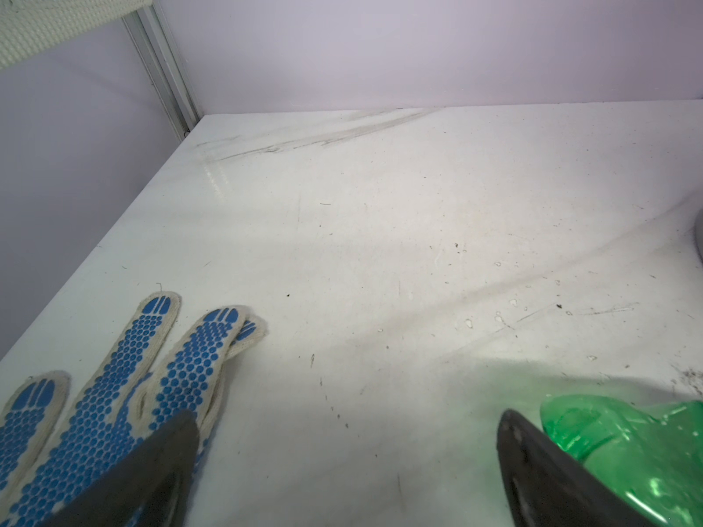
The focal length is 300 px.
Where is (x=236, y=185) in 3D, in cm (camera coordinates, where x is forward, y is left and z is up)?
(29.1, 11.4, 7.2)

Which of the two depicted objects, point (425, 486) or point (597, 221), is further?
point (597, 221)

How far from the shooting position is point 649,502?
0.094 m

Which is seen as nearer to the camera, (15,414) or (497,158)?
(15,414)

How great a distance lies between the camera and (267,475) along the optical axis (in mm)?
142

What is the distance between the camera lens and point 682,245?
20.7cm

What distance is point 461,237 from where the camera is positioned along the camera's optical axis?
0.746ft

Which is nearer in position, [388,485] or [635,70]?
[388,485]

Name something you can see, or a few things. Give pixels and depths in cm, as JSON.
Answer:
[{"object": "blue-dotted work glove", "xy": [119, 388], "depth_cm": 16.6}, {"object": "green bottle", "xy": [667, 456], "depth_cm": 10.5}]

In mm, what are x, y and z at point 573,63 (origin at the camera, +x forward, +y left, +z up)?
(350, -264, 222)

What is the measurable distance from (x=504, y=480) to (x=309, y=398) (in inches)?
3.86

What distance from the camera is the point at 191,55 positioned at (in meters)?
0.379

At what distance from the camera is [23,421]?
6.30 inches

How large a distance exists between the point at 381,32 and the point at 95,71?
304 millimetres

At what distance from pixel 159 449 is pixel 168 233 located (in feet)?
0.721

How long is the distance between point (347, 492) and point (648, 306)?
201mm

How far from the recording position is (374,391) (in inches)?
6.38

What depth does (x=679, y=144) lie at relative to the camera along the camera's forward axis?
0.282 m
